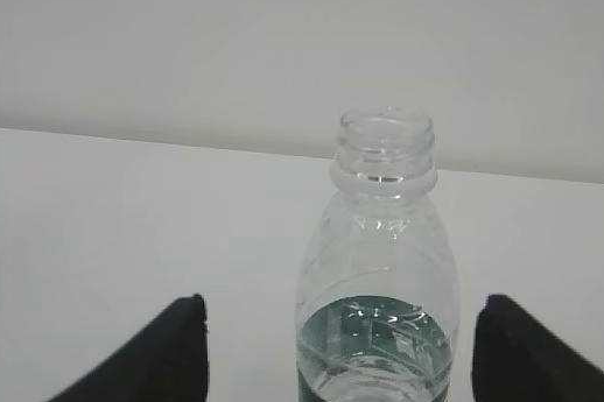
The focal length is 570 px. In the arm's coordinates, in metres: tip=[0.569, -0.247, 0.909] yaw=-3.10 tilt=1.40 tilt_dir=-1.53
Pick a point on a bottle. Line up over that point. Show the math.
Bottle: at (378, 294)
Where the gripper would land: below the picture
Gap right in the picture ≈ 0.015 m
Gap up in the picture ≈ 0.047 m
Picture right, in the arm's axes = (cos(yaw), sin(yaw)) = (cos(-3.10), sin(-3.10)) = (-0.999, -0.042)
Picture up, in the arm's axes = (-sin(yaw), cos(yaw)) = (0.042, -0.999)
Move = gap right · picture right + gap up · picture up = 0.015 · (-0.999, -0.042) + 0.047 · (0.042, -0.999) = (-0.013, -0.048) m
Target = tip + move = (0.569, -0.247) + (-0.013, -0.048) = (0.556, -0.295) m
Length of the move = √((-0.013)² + (-0.048)²) = 0.050 m
Lined up to begin with (within 0.02 m)? 0.050 ≥ 0.02, so no
